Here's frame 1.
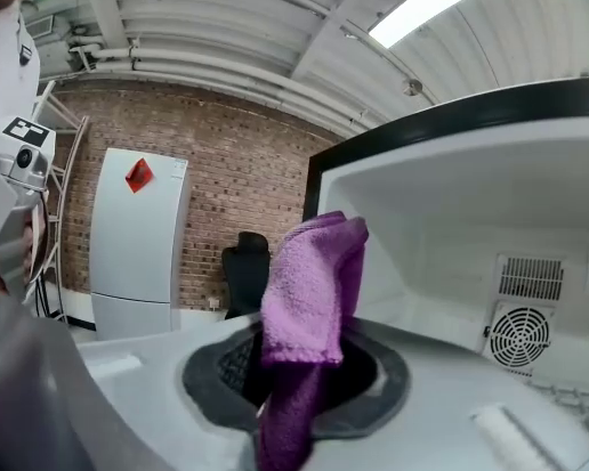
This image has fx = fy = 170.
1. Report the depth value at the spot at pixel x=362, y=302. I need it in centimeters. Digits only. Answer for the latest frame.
17.6
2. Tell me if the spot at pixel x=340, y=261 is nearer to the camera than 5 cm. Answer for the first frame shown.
no
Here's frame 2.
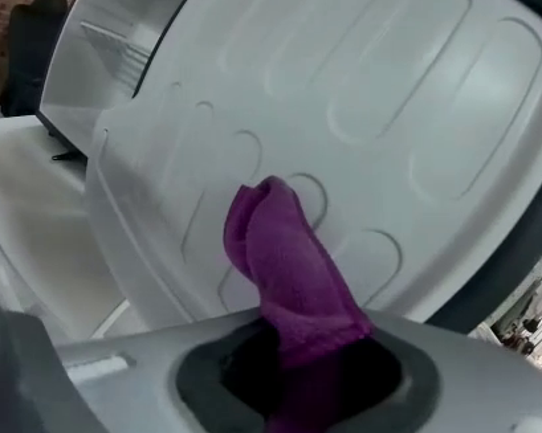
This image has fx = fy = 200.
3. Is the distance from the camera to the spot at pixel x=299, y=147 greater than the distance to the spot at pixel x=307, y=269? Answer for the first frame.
yes
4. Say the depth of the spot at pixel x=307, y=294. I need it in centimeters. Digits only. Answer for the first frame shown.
8.1
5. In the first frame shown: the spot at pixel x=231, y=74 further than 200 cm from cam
no
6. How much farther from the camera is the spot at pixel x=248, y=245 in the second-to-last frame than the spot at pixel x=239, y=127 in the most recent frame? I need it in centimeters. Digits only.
118.7
